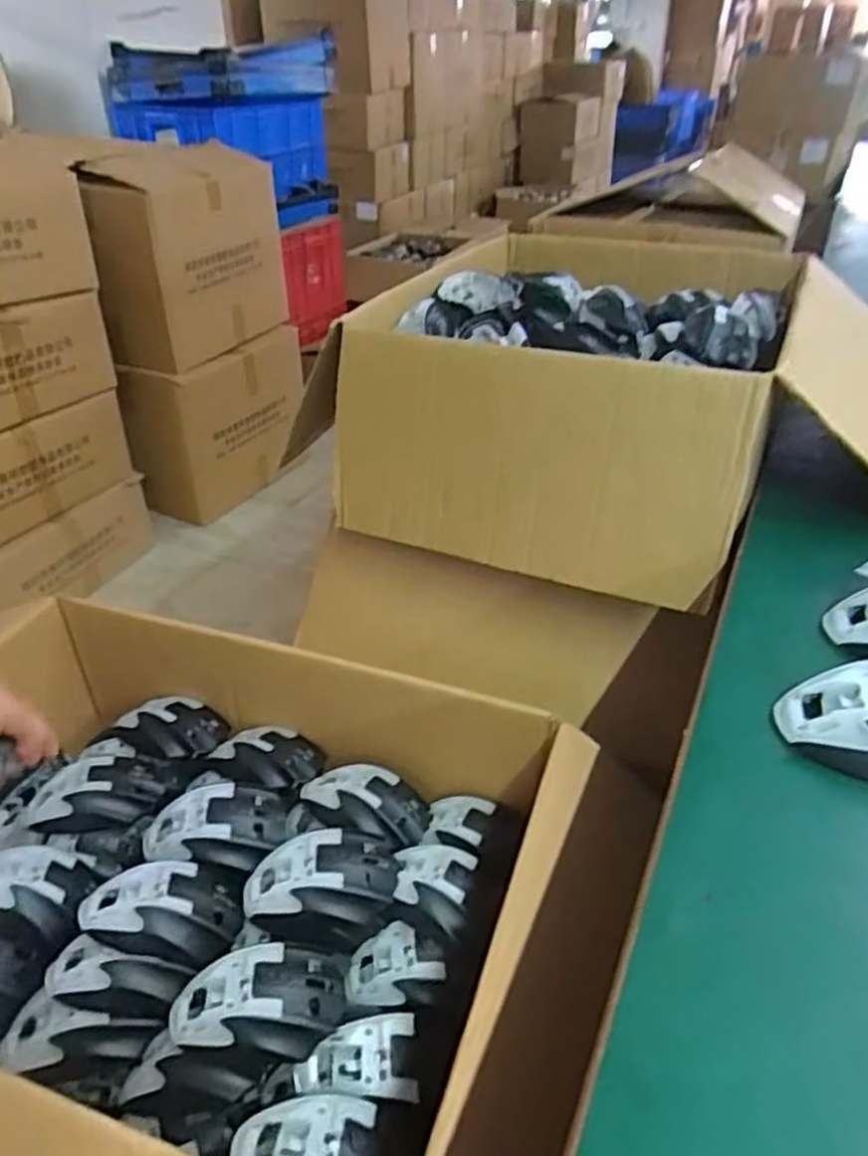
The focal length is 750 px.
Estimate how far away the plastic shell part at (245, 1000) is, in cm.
52.4
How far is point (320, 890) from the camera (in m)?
0.57
